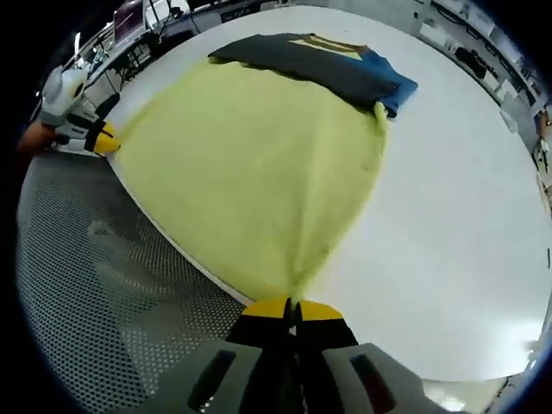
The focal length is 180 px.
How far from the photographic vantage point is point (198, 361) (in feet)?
0.147

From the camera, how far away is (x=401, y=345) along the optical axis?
10.4 cm

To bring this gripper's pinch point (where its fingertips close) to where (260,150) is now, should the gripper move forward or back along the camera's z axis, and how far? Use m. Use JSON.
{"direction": "forward", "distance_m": 0.027}

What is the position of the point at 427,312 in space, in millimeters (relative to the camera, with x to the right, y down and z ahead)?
(127, 87, 110)

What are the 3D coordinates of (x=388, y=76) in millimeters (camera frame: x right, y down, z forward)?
(156, -214, 183)

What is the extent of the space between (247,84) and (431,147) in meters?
0.245

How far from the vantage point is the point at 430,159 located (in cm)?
15.1

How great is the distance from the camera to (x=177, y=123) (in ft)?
0.576

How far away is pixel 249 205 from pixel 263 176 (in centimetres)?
2.7

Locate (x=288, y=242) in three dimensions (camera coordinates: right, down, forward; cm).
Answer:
(0.2, 1.9, 13.0)

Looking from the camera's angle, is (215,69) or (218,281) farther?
(215,69)

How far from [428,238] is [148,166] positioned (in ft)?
0.981

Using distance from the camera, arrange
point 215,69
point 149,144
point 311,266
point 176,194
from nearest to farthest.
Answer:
point 311,266
point 176,194
point 149,144
point 215,69

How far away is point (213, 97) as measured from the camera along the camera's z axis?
0.606 feet

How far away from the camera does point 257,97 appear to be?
17.8 centimetres

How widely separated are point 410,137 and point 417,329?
0.655ft

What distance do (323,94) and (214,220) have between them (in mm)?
180

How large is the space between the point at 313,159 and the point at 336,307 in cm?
11.9

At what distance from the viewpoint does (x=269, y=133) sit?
0.525 feet

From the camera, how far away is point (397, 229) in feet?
0.433

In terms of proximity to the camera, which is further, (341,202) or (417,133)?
(417,133)

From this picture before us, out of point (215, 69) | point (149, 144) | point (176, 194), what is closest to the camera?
point (176, 194)

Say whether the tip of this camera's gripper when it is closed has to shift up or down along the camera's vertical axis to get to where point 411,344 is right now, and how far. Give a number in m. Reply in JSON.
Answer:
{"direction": "down", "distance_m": 0.059}

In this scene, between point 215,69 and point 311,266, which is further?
point 215,69

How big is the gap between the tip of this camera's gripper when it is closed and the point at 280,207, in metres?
0.065

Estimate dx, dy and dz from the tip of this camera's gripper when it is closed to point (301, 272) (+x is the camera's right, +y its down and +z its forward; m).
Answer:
(-0.001, -0.016, -0.003)

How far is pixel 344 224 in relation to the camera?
5.25 inches
